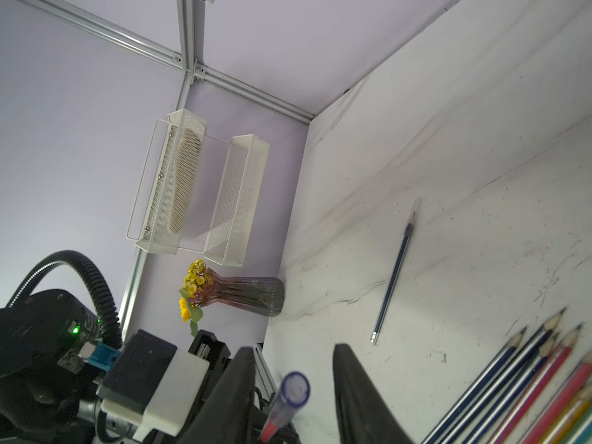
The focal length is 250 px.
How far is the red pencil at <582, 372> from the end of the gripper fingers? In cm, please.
22.3 cm.

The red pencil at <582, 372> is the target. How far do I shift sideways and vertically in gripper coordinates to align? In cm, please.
20.2 cm to the right / 8.0 cm down.

